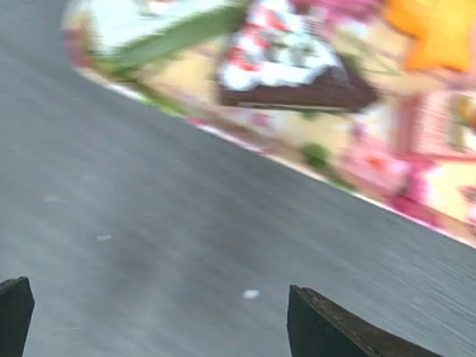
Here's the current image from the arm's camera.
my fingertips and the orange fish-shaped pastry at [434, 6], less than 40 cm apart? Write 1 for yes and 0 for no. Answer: 1
